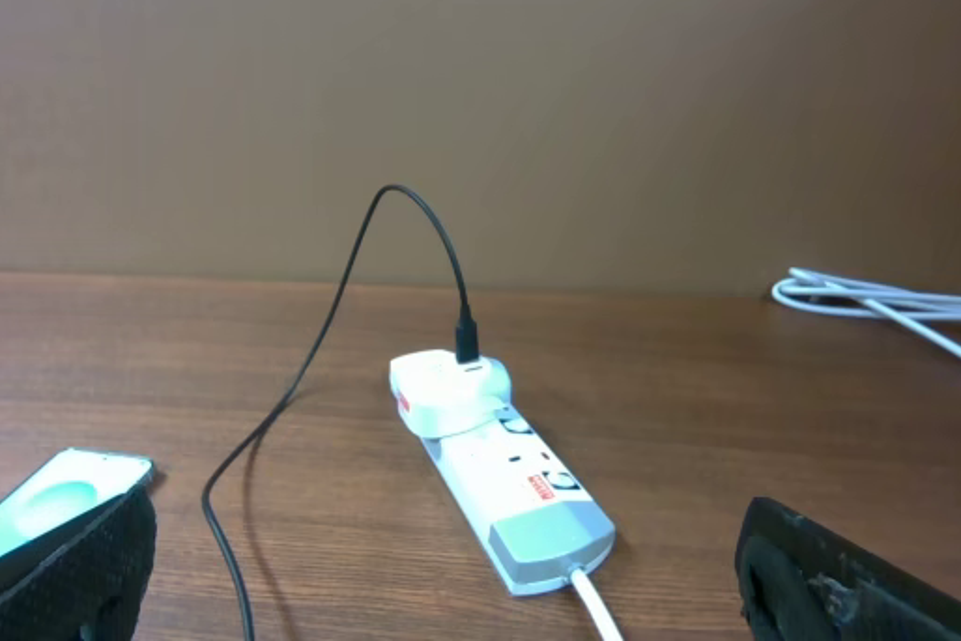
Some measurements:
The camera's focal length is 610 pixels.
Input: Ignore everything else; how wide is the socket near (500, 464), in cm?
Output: About 6.6 cm.
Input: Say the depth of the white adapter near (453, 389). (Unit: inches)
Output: About 14.5 in.
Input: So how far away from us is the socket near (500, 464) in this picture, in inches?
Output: About 13.9 in.
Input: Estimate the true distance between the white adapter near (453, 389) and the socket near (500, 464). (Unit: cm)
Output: About 5.2 cm.
